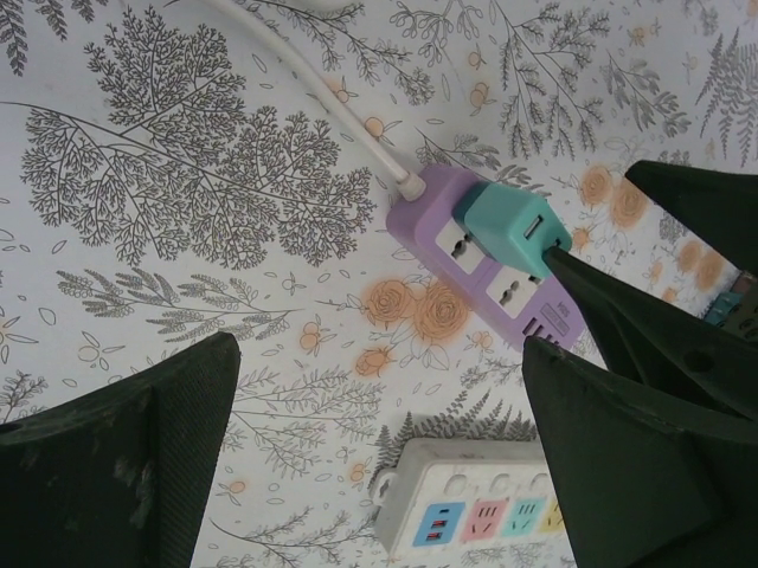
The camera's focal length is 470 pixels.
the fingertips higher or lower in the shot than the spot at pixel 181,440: higher
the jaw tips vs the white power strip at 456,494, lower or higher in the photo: higher
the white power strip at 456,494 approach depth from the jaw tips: 1.1cm
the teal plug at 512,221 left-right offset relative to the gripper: right: 5.9cm
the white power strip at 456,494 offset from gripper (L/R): right: 5.4cm
